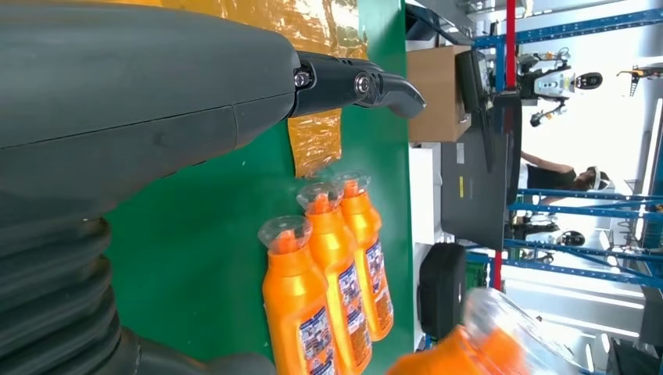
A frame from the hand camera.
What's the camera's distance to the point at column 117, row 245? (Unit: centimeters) 25.6
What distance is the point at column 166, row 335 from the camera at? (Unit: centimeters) 29.3
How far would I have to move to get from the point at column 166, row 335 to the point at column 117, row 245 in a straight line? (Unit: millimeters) 94
